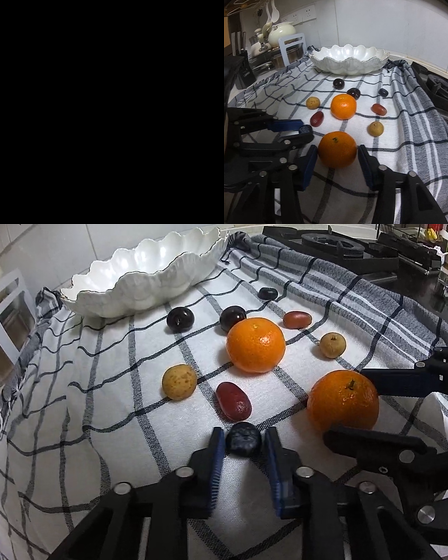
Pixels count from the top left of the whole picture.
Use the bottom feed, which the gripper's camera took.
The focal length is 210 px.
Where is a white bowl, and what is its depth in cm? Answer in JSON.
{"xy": [138, 292], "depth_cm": 19.1}
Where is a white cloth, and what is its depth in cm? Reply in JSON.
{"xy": [117, 407], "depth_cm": 14.9}
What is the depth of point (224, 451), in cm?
11.1
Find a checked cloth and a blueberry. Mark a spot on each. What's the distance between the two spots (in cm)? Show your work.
Checked cloth: at (110, 387), depth: about 16.5 cm
Blueberry: at (243, 439), depth: about 11.6 cm
Difference across the image: about 12.5 cm
Depth difference = 16.5 - 11.6 = 4.9 cm
Distance = sqrt(difference across the image^2 + depth difference^2) = sqrt(12.5^2 + 4.9^2) = 13.4 cm
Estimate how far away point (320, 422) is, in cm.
11.2
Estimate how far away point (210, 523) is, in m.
0.095
